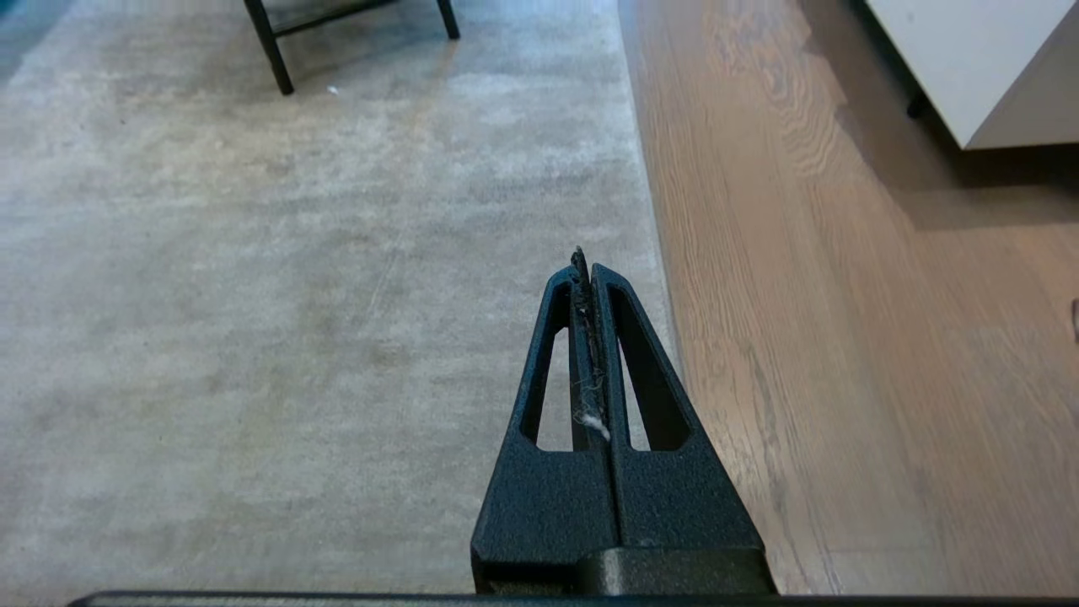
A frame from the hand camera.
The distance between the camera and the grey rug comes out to 0.86m.
